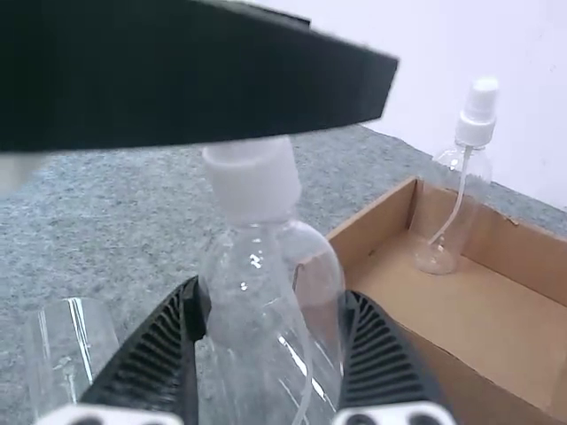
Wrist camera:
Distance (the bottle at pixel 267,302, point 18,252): 289 mm
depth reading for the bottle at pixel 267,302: 109 mm
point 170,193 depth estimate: 385 mm
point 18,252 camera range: 312 mm
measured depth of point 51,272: 298 mm
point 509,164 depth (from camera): 505 mm
